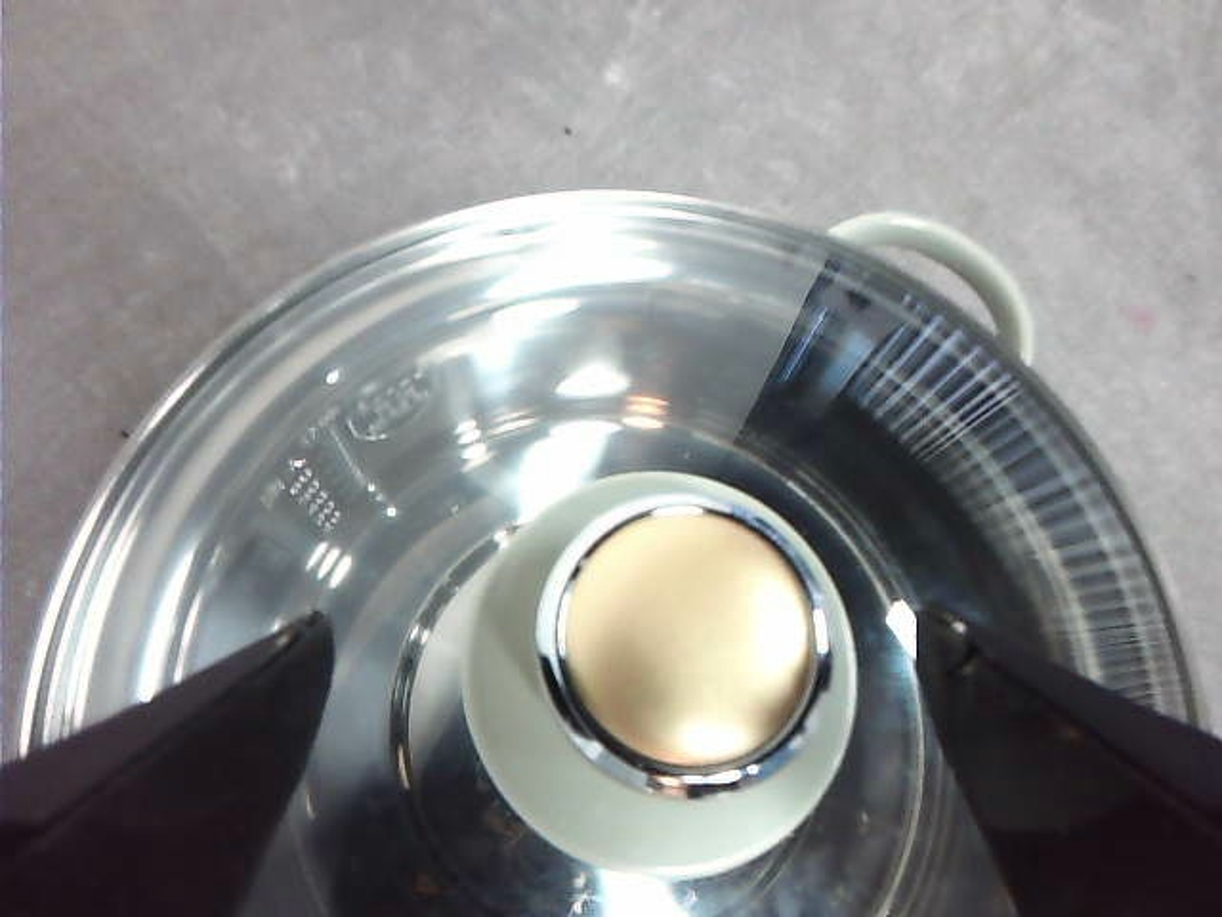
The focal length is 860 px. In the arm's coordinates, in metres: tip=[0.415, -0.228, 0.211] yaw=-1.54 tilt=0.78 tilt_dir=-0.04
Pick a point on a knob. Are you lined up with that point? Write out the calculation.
Knob: pixel (682, 667)
Where the gripper would land if it went straight down: (624, 634)
Gap right in the picture ≈ 0.009 m
Gap up in the picture ≈ -0.005 m
Picture right, in the arm's axes = (cos(yaw), sin(yaw)) = (cos(-1.54), sin(-1.54)) = (0.031, -1.000)
Picture up, in the arm's axes = (-sin(yaw), cos(yaw)) = (1.000, 0.031)
Move = gap right × picture right + gap up × picture up = 0.009 × (0.031, -1.000) + (-0.005) × (1.000, 0.031) = (-0.005, -0.009) m
Target = tip + move = (0.415, -0.228) + (-0.005, -0.009) = (0.410, -0.237) m
Distance to move = √((-0.005)² + (-0.009)²) = 0.010 m
Lined up (within 0.02 m)? 0.010 < 0.02, so yes
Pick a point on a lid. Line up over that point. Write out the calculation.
Lid: pixel (421, 421)
Where the gripper would land if it went straight down: (624, 634)
Gap right in the picture ≈ -0.049 m
Gap up in the picture ≈ 0.074 m
Picture right, in the arm's axes = (cos(yaw), sin(yaw)) = (cos(-1.54), sin(-1.54)) = (0.031, -1.000)
Picture up, in the arm's axes = (-sin(yaw), cos(yaw)) = (1.000, 0.031)
Move = gap right × picture right + gap up × picture up = -0.049 × (0.031, -1.000) + 0.074 × (1.000, 0.031) = (0.072, 0.051) m
Target = tip + move = (0.415, -0.228) + (0.072, 0.051) = (0.487, -0.177) m
Distance to move = √(0.072² + 0.051²) = 0.088 m
Lined up before moving (within 0.02 m)? 0.088 ≥ 0.02, so no
